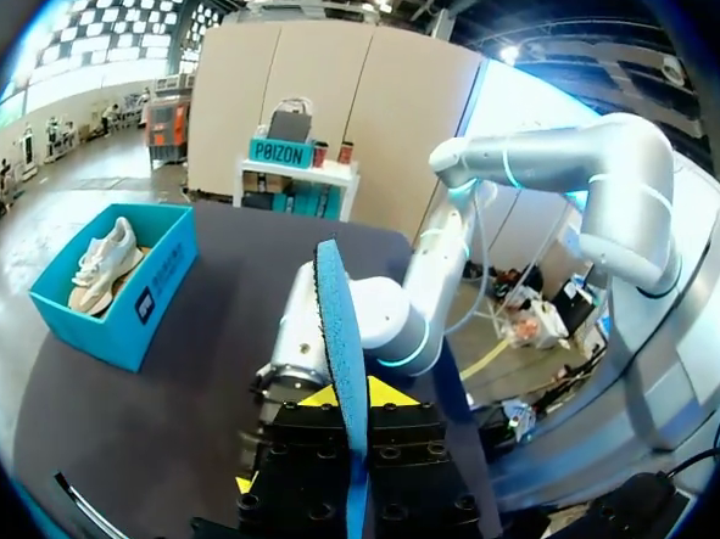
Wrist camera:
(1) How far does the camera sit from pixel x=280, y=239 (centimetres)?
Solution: Roughly 74 centimetres.
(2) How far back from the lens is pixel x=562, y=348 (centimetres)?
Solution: Roughly 187 centimetres from the viewpoint.
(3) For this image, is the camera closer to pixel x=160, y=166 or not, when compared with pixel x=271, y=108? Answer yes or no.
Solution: No
